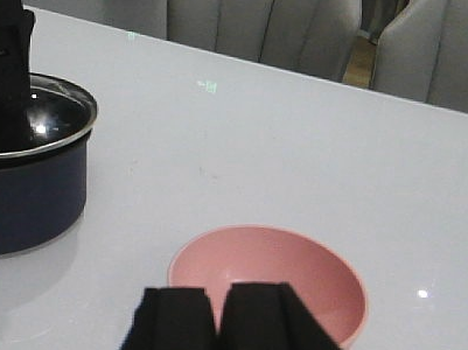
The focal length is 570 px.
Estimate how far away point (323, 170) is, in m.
0.663
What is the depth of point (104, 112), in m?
0.744
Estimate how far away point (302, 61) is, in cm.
138.3
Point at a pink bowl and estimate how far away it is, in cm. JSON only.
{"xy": [252, 252], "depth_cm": 44.9}
